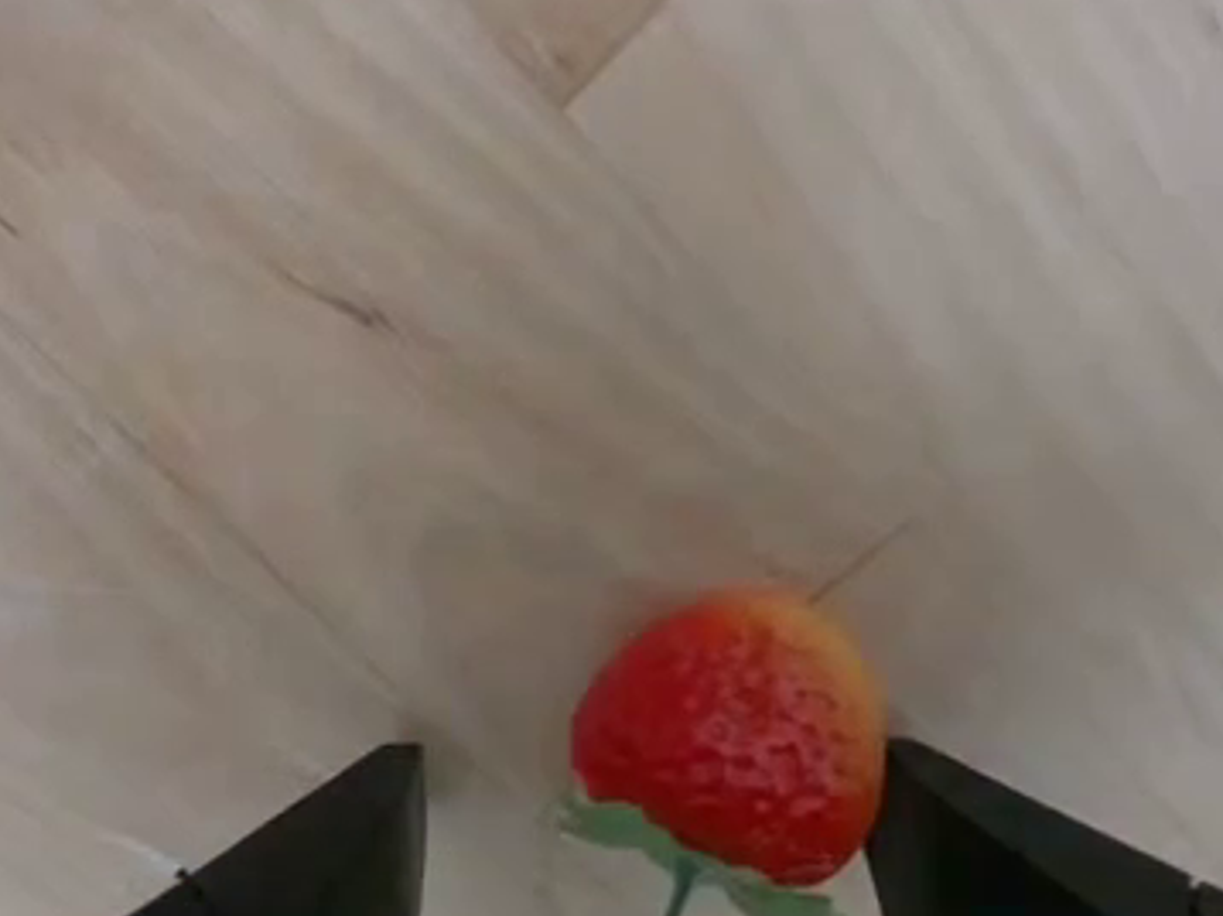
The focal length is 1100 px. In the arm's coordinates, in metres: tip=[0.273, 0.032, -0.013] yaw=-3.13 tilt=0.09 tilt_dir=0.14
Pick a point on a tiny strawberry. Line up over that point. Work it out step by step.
Tiny strawberry: pixel (729, 729)
Spot straight below the gripper: (643, 784)
Error right in the image ~ 0.007 m
Error up in the image ~ 0.015 m
Image right, in the arm's axes = (cos(yaw), sin(yaw)) = (cos(-3.13), sin(-3.13)) = (-1.000, -0.012)
Image up, in the arm's axes = (-sin(yaw), cos(yaw)) = (0.012, -1.000)
Move = error right * image right + error up * image up = 0.007 * (-1.000, -0.012) + 0.015 * (0.012, -1.000) = (-0.007, -0.015) m
Goal = tip + move = (0.273, 0.032) + (-0.007, -0.015) = (0.266, 0.017) m
Distance to move = sqrt((-0.007)**2 + (-0.015)**2) = 0.017 m
Already lined up (within 0.02 m)? 0.017 < 0.02, so yes
